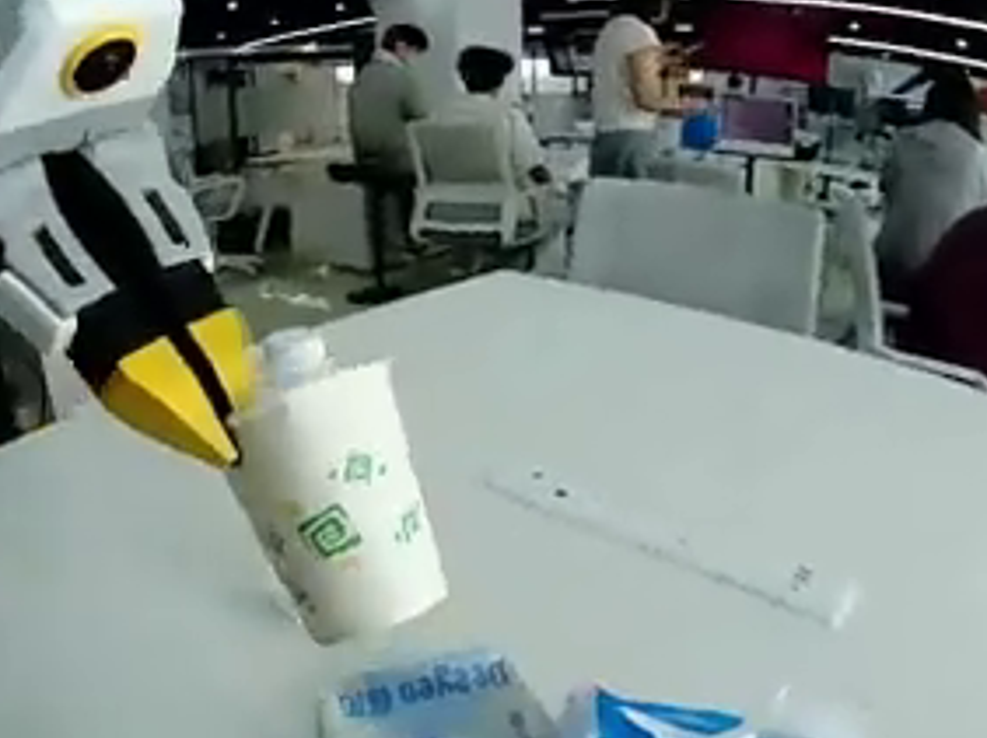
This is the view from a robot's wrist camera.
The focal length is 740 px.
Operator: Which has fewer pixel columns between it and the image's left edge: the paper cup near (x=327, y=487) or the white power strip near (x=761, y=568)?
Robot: the paper cup
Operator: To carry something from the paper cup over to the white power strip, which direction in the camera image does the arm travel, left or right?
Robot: right
